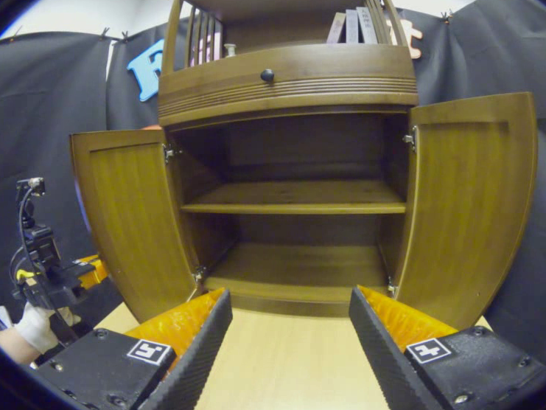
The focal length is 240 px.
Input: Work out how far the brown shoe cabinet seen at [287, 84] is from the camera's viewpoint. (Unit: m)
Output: 0.394 m
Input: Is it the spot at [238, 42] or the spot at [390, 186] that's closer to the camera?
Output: the spot at [390, 186]
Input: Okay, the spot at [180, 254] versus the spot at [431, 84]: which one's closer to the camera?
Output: the spot at [180, 254]
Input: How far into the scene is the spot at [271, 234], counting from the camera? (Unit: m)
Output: 0.907 m
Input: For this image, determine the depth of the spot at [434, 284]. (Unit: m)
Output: 0.286 m
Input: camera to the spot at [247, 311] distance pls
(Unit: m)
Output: 0.659 m
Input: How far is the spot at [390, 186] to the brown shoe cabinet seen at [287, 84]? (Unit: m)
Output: 0.409 m
